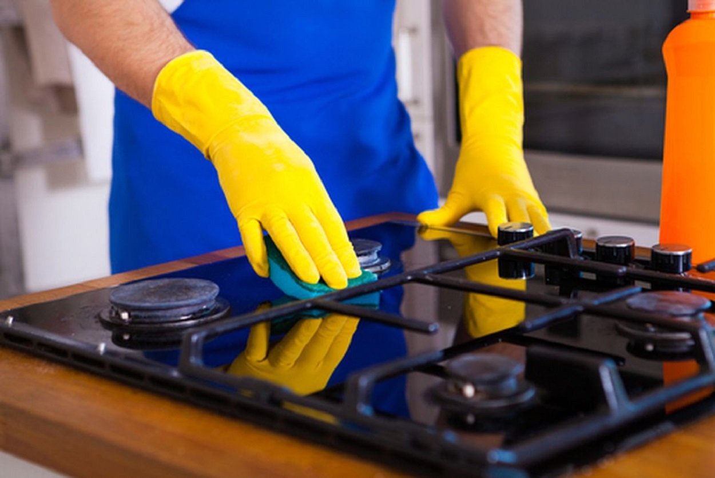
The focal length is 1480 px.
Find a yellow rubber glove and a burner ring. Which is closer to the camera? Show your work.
Yellow rubber glove: pixel (257, 169), depth ≈ 138.5 cm
Burner ring: pixel (485, 403), depth ≈ 99.9 cm
Depths: 99.9 < 138.5
Answer: burner ring
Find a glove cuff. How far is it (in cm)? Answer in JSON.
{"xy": [202, 99], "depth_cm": 143.1}
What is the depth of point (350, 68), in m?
1.817
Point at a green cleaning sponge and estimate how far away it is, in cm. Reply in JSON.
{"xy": [302, 286], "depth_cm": 128.4}
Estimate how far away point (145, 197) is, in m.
1.763
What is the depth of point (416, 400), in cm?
102.6
